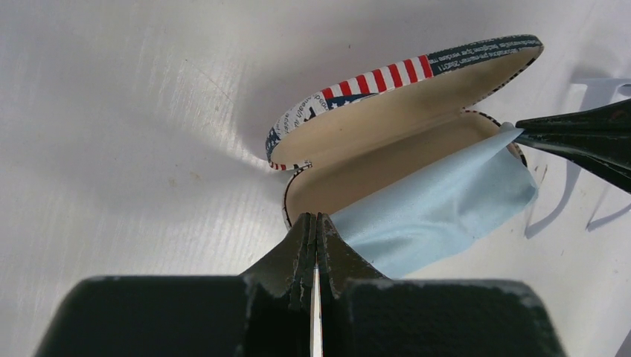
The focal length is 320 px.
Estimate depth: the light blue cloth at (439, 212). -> 0.17 m
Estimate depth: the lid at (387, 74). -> 0.13 m
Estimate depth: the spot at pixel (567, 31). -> 0.25 m
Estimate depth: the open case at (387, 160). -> 0.18 m
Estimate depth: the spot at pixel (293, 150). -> 0.16 m
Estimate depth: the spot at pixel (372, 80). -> 0.13 m
